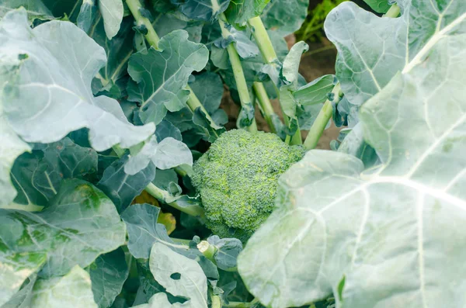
Query: Of the spot at x=21, y=77 and the spot at x=238, y=140, which has the smaller depth?
Result: the spot at x=21, y=77
Query: Of the broccoli stalk seen at x=272, y=61 and the spot at x=366, y=61, which has the smaller depth?
Result: the spot at x=366, y=61
Query: what is distance of the broccoli floret to the camera
Result: around 75.5 cm
